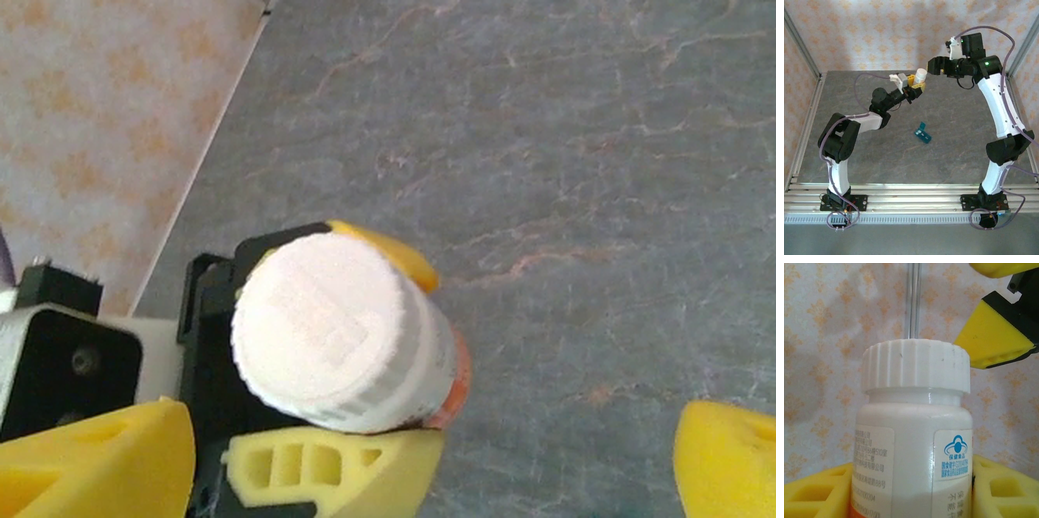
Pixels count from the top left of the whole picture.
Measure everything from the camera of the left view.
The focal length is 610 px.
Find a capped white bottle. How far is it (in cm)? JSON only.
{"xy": [341, 336], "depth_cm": 13.2}
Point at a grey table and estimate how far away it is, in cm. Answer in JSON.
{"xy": [677, 143], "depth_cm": 44.9}
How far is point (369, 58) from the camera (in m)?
0.650
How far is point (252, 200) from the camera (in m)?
0.671
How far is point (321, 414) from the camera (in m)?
0.130
